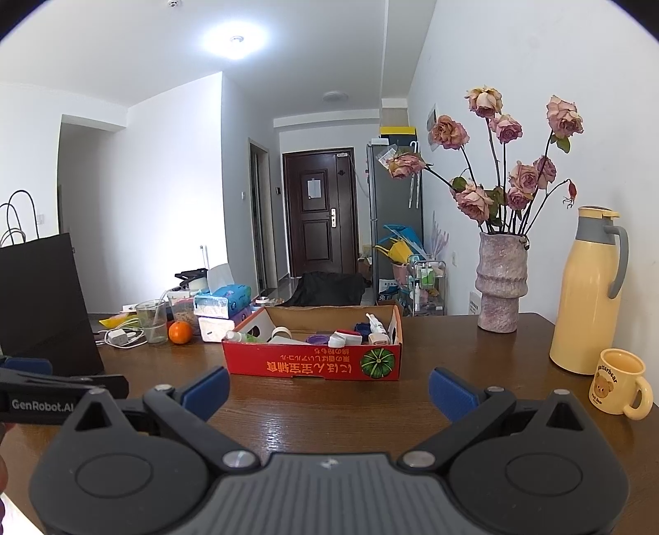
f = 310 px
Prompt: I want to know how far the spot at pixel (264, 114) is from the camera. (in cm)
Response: The spot at pixel (264, 114) sits about 387.5 cm away.

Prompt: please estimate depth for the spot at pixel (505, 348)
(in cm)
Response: The camera is 58.8 cm from the spot at pixel (505, 348).

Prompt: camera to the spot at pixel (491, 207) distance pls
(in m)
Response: The spot at pixel (491, 207) sits about 0.605 m away.

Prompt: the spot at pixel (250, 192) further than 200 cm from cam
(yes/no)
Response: Yes

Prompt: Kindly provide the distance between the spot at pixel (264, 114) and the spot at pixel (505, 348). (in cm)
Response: That's roughly 453.6 cm.

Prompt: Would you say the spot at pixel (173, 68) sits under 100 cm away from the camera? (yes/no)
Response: No

